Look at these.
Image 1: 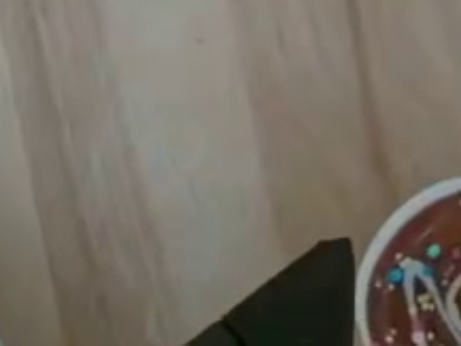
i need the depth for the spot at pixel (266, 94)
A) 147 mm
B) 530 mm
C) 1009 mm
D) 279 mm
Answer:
A
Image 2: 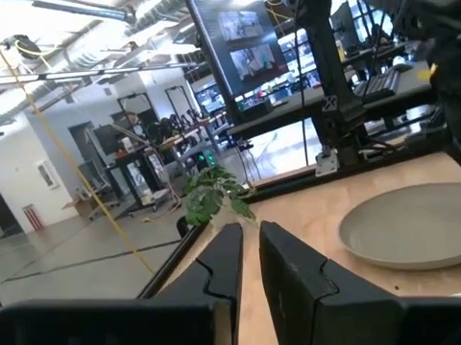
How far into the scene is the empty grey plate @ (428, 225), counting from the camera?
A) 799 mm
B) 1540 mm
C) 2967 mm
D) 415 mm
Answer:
D
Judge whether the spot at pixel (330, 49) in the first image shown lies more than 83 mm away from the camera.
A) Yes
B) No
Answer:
A
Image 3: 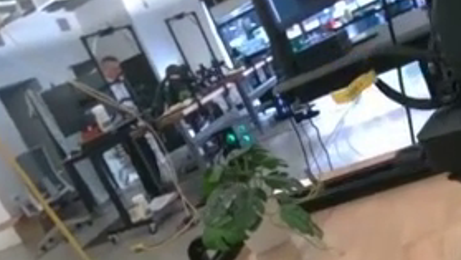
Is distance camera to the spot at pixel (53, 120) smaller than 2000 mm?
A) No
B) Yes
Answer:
A
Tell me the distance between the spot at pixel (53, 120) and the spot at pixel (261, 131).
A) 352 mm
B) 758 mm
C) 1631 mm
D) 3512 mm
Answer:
C
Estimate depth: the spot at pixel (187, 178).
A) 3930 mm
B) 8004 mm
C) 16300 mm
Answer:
A
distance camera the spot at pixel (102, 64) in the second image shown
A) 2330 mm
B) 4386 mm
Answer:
B
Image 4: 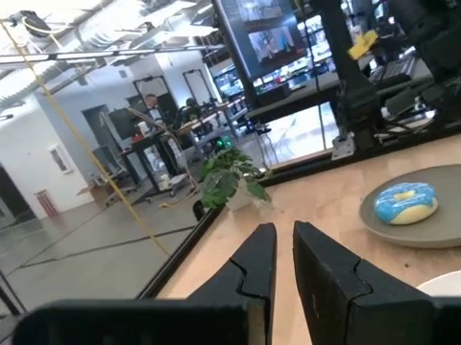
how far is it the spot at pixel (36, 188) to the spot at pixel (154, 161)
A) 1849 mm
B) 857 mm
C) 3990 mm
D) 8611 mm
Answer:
A
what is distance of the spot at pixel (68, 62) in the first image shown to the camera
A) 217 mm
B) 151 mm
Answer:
B
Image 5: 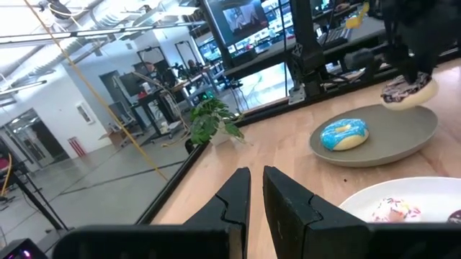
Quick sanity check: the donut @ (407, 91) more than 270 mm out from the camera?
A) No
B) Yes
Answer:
B
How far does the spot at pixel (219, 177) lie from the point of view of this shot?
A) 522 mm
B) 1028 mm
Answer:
A
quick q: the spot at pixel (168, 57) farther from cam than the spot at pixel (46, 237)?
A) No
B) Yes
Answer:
B
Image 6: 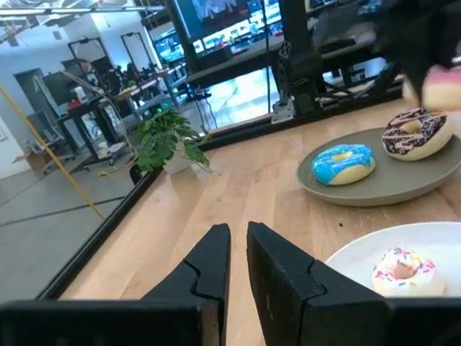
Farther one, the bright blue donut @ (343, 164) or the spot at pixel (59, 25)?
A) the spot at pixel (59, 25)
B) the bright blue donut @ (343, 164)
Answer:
A
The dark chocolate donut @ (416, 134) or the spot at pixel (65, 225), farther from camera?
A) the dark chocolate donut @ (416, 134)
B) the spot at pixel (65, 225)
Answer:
B
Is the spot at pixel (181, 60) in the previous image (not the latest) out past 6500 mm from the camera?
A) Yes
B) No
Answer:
B
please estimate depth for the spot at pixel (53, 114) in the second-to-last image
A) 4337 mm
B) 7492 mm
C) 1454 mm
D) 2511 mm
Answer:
A
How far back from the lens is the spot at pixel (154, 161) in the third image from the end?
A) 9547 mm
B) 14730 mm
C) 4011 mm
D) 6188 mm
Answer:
C
